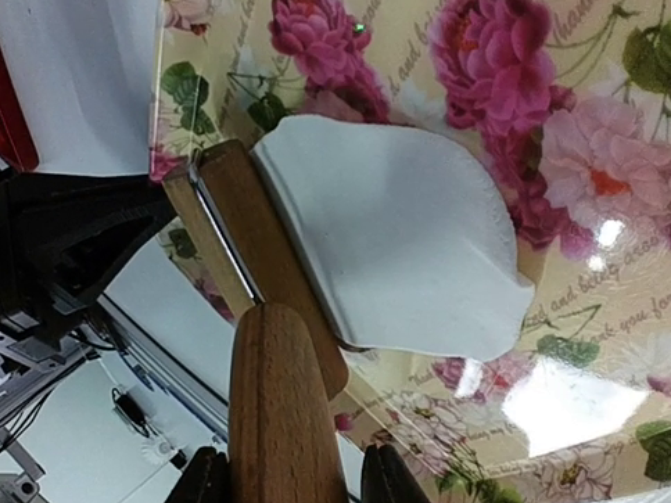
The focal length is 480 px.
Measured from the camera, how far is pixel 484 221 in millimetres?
115

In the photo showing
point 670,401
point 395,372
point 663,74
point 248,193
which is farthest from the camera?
point 395,372

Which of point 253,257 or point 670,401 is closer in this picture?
point 670,401

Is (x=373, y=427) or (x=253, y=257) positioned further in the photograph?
(x=373, y=427)

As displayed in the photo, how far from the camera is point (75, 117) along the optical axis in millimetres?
270

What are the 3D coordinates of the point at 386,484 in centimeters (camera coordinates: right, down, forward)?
(0.9, 4.0, 7.5)

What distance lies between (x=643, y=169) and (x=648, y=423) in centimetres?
8.2

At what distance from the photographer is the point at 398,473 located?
0.078 metres

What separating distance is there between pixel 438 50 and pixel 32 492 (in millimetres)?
1041

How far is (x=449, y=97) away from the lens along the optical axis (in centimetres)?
10.3

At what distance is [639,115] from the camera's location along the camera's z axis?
0.252 ft

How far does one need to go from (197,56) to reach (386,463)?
0.457 feet

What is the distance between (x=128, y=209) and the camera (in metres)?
0.199

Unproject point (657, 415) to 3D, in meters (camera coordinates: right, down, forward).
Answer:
(0.094, 0.049, 0.113)

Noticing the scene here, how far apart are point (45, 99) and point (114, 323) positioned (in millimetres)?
303

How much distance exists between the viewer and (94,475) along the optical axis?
103.9cm

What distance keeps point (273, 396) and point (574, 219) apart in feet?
0.259

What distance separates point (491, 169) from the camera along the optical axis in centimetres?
10.7

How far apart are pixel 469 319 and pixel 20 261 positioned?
6.92 inches

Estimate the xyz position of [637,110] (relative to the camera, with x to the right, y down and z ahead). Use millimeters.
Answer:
(58, -26, 77)

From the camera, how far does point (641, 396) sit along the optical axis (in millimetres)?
114

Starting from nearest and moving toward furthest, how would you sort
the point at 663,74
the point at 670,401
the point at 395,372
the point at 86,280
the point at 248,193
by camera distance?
the point at 663,74
the point at 670,401
the point at 248,193
the point at 395,372
the point at 86,280

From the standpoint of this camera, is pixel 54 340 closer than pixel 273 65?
No
